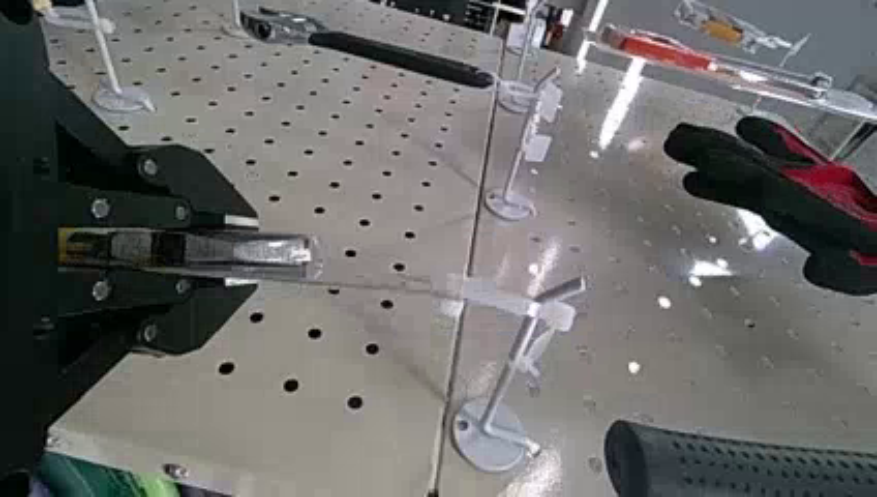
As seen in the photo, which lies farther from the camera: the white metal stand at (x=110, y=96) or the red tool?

I'd go with the red tool.

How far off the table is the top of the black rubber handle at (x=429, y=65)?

It reaches 8.8 cm.

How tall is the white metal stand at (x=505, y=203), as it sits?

It stands 8.5 cm high.

